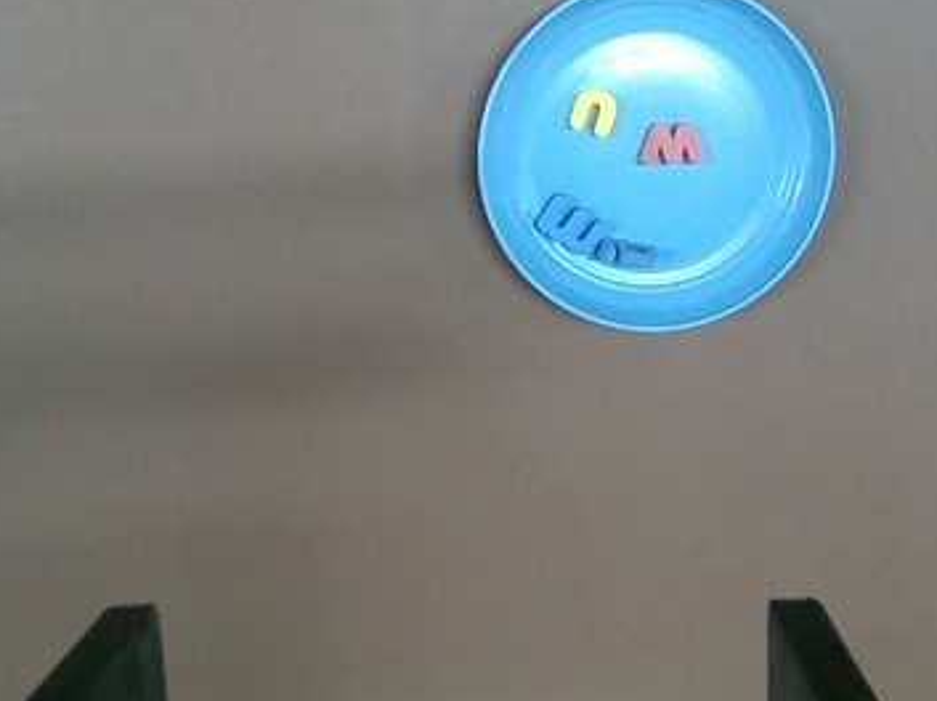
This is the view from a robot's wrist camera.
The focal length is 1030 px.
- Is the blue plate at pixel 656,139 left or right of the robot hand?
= right
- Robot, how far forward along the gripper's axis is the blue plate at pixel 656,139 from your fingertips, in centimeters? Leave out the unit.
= 42.9
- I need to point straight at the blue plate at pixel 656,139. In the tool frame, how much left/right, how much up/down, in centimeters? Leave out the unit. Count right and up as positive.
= [8.3, 6.9]
